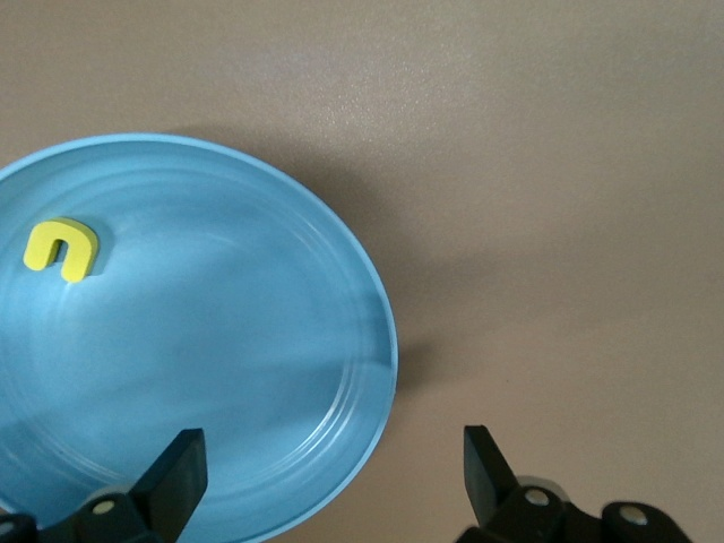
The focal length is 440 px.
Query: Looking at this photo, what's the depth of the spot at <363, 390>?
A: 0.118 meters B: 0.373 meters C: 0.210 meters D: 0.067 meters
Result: C
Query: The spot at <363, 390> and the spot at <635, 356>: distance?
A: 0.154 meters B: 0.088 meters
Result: A
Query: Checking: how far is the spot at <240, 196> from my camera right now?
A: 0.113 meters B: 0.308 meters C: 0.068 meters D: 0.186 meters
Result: D
